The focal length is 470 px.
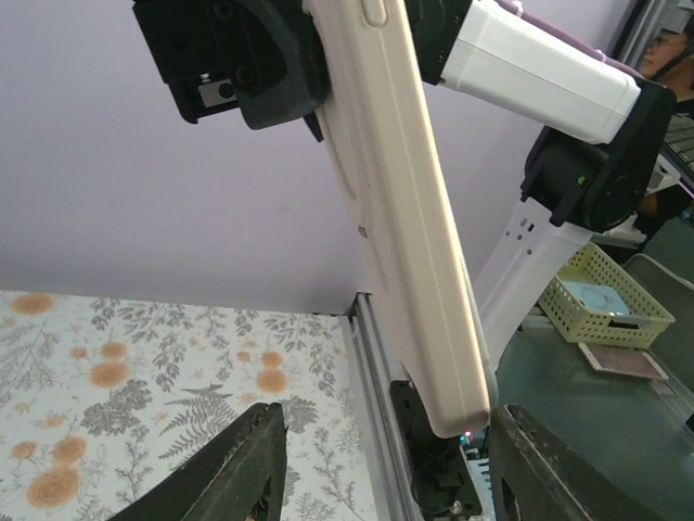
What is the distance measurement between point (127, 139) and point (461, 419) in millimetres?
668

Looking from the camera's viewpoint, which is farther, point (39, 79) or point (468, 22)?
point (39, 79)

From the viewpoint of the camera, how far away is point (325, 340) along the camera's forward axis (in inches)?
28.61

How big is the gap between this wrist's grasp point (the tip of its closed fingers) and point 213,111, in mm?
148

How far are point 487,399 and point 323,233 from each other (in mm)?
683

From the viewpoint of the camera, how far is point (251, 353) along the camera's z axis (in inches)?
26.39

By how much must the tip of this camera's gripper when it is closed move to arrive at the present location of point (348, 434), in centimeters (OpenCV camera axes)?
(-0.6, 18.3, 49.1)

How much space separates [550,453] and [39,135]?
731 millimetres

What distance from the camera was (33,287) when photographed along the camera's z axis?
0.740 m

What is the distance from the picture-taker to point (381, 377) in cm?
68.4

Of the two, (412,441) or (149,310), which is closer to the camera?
(412,441)

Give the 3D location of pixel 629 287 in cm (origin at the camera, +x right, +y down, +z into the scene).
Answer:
(58.6, 5.5, 92.9)

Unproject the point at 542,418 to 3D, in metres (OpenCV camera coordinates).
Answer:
(0.288, 0.232, 0.668)

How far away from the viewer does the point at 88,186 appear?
0.673 metres

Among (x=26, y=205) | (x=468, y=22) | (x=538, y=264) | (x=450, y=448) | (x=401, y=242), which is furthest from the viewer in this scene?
(x=26, y=205)

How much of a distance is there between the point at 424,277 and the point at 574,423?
2.338 ft

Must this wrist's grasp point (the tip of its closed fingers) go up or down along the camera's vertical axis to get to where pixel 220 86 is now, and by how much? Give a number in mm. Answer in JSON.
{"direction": "up", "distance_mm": 102}

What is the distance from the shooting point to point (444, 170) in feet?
2.426

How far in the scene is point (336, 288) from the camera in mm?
829

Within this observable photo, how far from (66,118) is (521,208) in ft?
1.880

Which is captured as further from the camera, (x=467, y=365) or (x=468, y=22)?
(x=468, y=22)

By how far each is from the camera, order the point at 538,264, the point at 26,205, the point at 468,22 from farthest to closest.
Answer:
the point at 26,205 → the point at 538,264 → the point at 468,22

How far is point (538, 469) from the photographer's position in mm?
65

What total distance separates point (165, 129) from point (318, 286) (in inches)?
13.43

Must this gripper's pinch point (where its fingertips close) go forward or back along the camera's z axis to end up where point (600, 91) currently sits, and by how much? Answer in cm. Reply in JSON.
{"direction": "forward", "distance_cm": 24.1}

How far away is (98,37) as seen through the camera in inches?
22.89

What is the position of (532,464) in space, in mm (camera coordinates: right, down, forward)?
(27, 30, 66)
